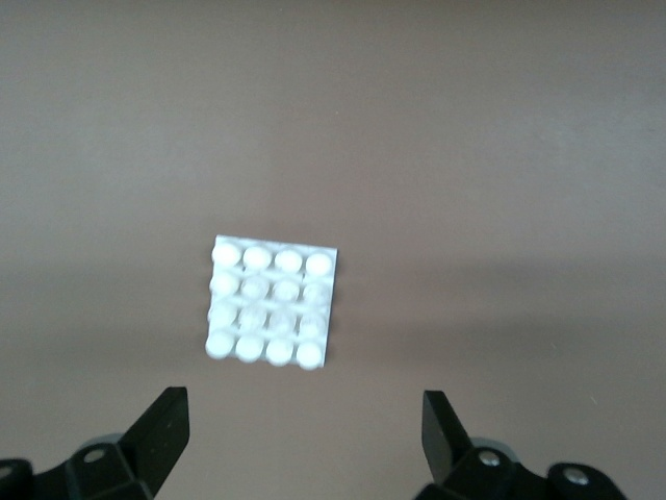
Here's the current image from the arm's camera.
From the viewpoint of this photo, the surface at (495, 347) is 43.6 centimeters away.
From the viewpoint of this photo, the surface at (201, 142) is 41.5 centimeters away.
From the viewpoint of this photo, the surface at (617, 413) is 44.2 centimeters away.
From the viewpoint of this photo, the surface at (63, 146) is 41.8 centimeters away.
